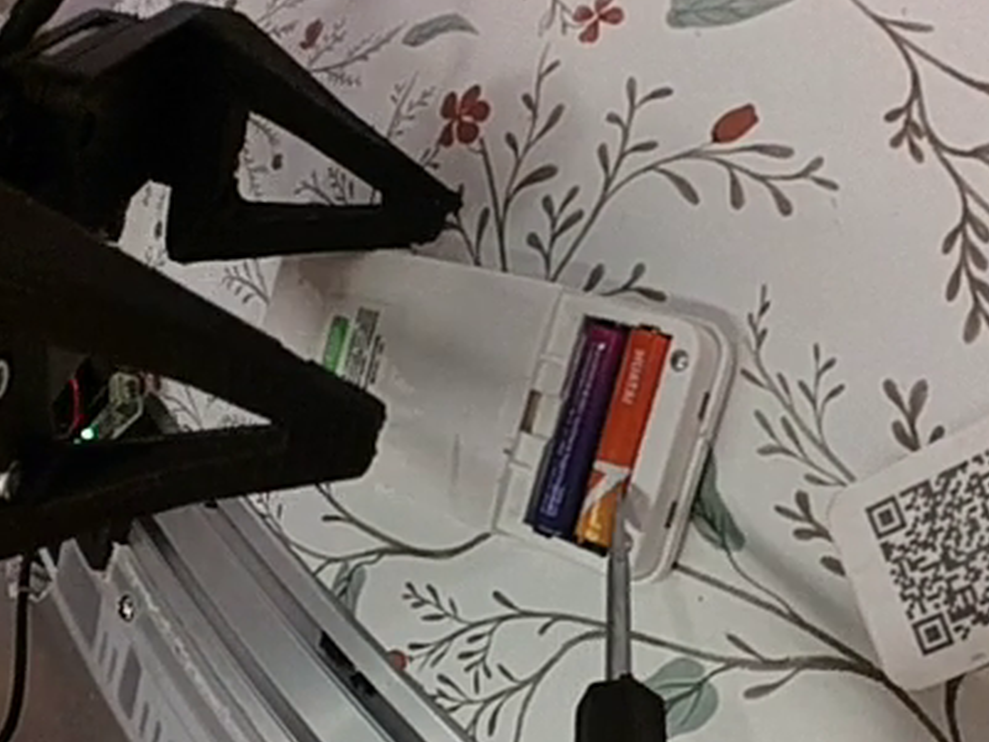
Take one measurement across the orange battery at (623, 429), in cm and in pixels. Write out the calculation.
Actual size ≈ 4.3 cm
Edges: (591, 546), (652, 331)
Apparent size = √((652 - 591)² + (546 - 331)²) = 223 px
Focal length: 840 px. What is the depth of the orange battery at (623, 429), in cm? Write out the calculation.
Depth = focal length × actual size / apparent size = 840 × 4.3 / 223 = 16.2 cm
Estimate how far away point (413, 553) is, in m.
0.208
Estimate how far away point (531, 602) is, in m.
0.188
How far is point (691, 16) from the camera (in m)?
0.177
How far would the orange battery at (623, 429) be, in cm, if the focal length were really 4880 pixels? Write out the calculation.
Depth = focal length × actual size / apparent size = 4880 × 4.3 / 223 = 94.1 cm
